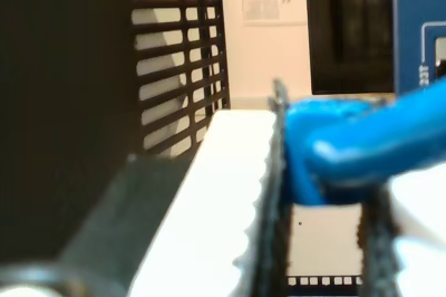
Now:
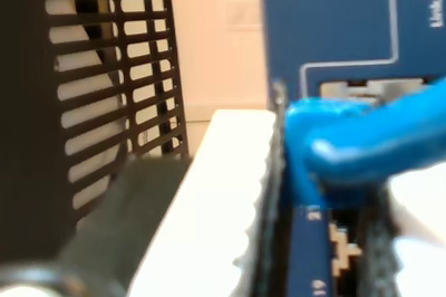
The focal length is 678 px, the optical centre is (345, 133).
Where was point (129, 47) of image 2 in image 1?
[189, 31]
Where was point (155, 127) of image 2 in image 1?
[202, 109]
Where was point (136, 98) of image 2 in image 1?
[193, 79]
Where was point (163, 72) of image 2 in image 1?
[213, 56]
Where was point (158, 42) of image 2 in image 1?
[210, 29]
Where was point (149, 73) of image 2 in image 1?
[200, 57]
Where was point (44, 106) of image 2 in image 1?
[125, 80]
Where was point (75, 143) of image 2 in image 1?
[148, 115]
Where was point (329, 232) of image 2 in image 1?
hidden
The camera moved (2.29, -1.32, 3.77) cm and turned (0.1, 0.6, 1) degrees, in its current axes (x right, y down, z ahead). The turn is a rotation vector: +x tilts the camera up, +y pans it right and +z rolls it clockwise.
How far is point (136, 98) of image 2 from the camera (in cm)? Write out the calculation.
In image 1: (193, 79)
Lens distortion: small
Corrected for the turn = (193, 79) rotated by (-0.1, -0.6, -1) degrees = (185, 83)
Parallax in x = 185 - 136 = 49 px
Pixels from centre = 185 - 345 = -160 px
Depth = (focal length * move right - pixels from centre * move ahead) / parallax = (678 * 2.29 - (-160) * 3.77) / 49 = (1552.62 - (-603.2)) / 49 = 2155.82 / 49 = 44.0 cm
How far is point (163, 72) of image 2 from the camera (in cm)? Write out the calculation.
In image 1: (213, 56)
Lens distortion: small
Corrected for the turn = (213, 56) rotated by (-0.1, -0.6, -1) degrees = (204, 59)
Parallax in x = 204 - 163 = 41 px
Pixels from centre = 204 - 345 = -141 px
Depth = (focal length * move right - pixels from centre * move ahead) / parallax = (678 * 2.29 - (-141) * 3.77) / 41 = (1552.62 - (-531.57)) / 41 = 2084.19 / 41 = 50.8 cm
